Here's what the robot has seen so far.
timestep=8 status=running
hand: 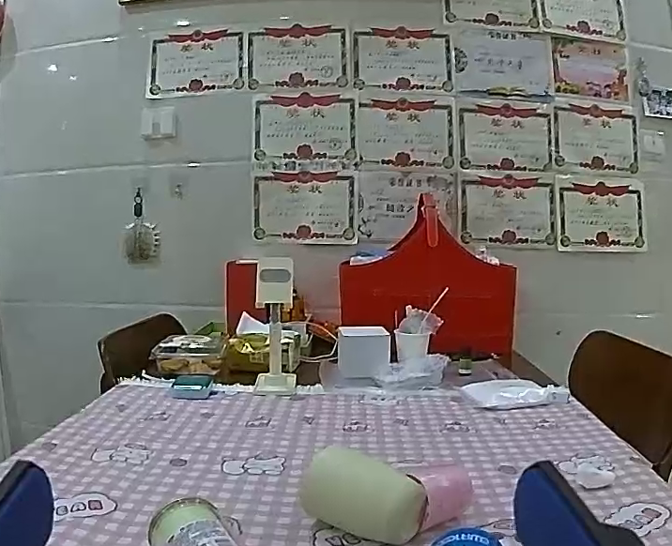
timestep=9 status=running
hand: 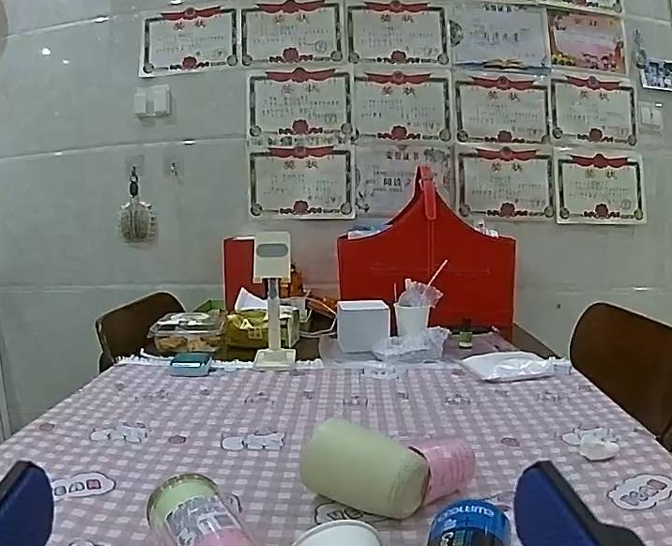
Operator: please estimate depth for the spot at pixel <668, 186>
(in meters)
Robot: 1.4 meters
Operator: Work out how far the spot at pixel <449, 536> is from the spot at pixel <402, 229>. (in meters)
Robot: 1.0 meters
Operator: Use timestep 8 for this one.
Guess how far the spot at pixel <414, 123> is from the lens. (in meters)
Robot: 1.5 meters
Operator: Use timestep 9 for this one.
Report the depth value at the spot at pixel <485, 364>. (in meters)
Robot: 0.9 meters
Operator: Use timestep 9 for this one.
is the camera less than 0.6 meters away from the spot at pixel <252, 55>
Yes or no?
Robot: no
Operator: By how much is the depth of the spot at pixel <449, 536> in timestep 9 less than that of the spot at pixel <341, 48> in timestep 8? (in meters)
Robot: 1.1 meters
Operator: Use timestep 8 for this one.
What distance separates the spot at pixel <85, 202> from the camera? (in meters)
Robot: 1.5 meters
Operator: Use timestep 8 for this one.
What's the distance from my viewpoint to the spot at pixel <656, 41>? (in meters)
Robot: 1.4 meters
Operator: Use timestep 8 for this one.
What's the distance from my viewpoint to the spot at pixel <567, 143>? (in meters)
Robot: 1.5 meters
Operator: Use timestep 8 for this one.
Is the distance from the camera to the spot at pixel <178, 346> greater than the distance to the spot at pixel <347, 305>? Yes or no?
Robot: no
